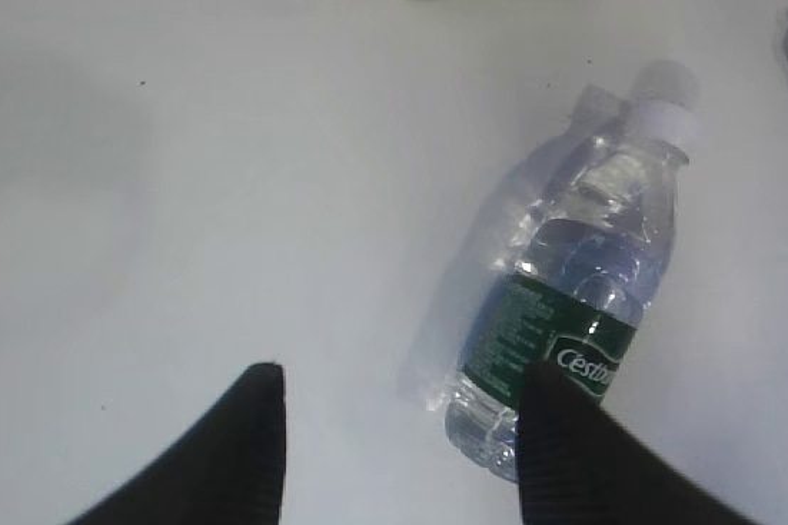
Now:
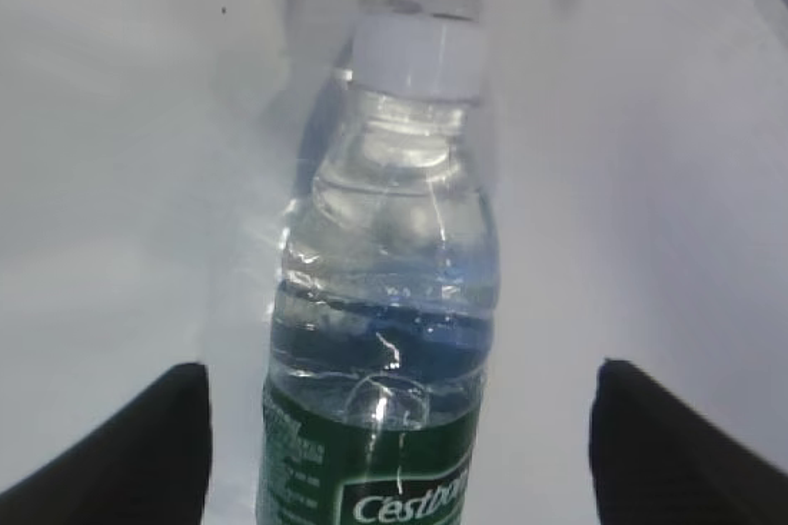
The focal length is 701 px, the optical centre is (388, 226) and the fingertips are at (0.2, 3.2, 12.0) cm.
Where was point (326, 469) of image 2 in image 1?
[550, 325]
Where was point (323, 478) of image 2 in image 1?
[546, 330]
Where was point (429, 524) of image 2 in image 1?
[592, 388]
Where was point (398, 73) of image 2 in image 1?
[660, 127]
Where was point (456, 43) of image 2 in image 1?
[692, 124]
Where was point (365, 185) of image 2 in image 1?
[618, 179]
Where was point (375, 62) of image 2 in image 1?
[647, 120]
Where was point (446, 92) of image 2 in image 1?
[681, 146]
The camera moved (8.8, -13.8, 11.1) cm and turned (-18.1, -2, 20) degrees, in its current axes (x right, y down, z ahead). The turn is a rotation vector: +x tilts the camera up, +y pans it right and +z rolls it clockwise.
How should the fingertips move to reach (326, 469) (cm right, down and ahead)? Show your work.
Match in image 1: (550, 325)
Lens distortion: small
With the camera's turn undone = (550, 325) rotated by (18.1, 2, -20) degrees = (565, 38)
Disparity in y = 38 − 469 = -431 px
Pixels from centre = 38 − 226 = -188 px
Depth = (focal length × move down − pixels from centre × move ahead) / disparity = (701 × (-13.8) − (-188) × 11.1) / (-431) = (-9673.8 − (-2086.8)) / (-431) = -7587 / (-431) = 17.6 cm
Right of the camera = (x − centre x) × depth / focal length = (326 − 388) × 17.6 / 701 = -1.6 cm
Down from the camera = (y − centre y) × depth / focal length = (469 − 226) × 17.6 / 701 = 6.1 cm
Offset = (right, down, depth) − fingertips = (-1.6, 6.1, 17.6) − (0.2, 3.2, 12.0) = (-1.8, 2.9, 5.6) cm
Between the fingers? no
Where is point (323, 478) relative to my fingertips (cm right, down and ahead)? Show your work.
Match in image 1: (546, 330)
Lens distortion: small
With the camera's turn undone = (546, 330) rotated by (18.1, 2, -20) degrees = (562, 44)
Disparity in y = 44 − 478 = -434 px
Pixels from centre = 44 − 226 = -182 px
Depth = (focal length × move down − pixels from centre × move ahead) / disparity = (701 × (-13.8) − (-182) × 11.1) / (-434) = (-9673.8 − (-2020.2)) / (-434) = -7653.6 / (-434) = 17.6 cm
Right of the camera = (x − centre x) × depth / focal length = (323 − 388) × 17.6 / 701 = -1.6 cm
Down from the camera = (y − centre y) × depth / focal length = (478 − 226) × 17.6 / 701 = 6.3 cm
Offset = (right, down, depth) − fingertips = (-1.6, 6.3, 17.6) − (0.2, 3.2, 12.0) = (-1.8, 3.1, 5.6) cm
Between the fingers? no
